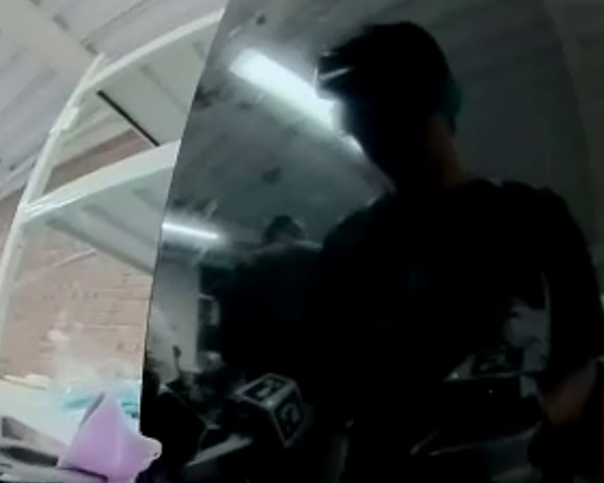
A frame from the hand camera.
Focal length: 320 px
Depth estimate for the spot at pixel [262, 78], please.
Approximately 0.351 m
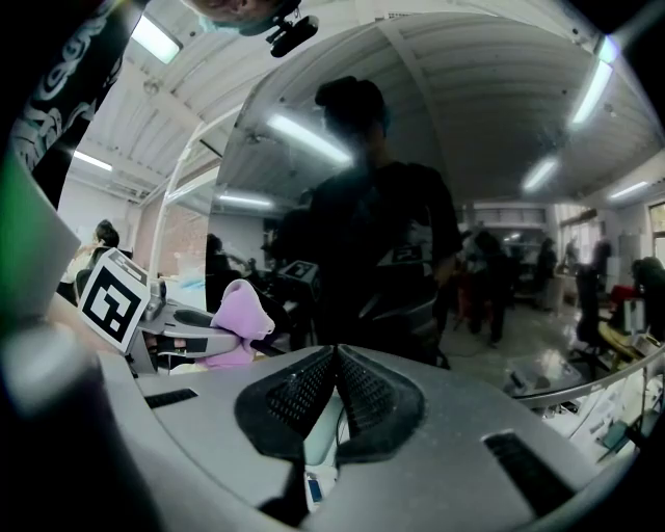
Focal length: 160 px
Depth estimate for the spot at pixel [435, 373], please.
Approximately 0.058 m
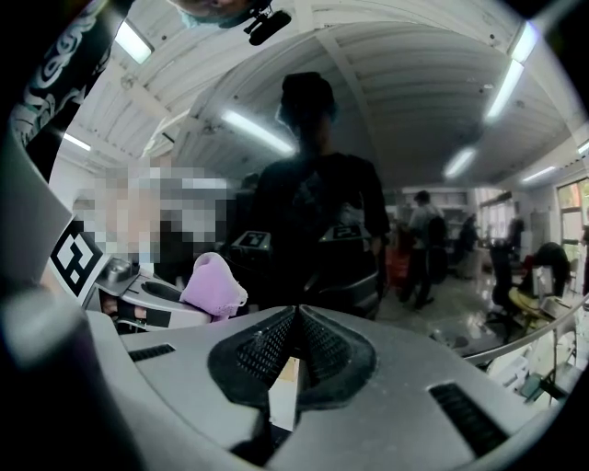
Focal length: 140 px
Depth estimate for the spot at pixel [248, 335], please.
Approximately 0.062 m
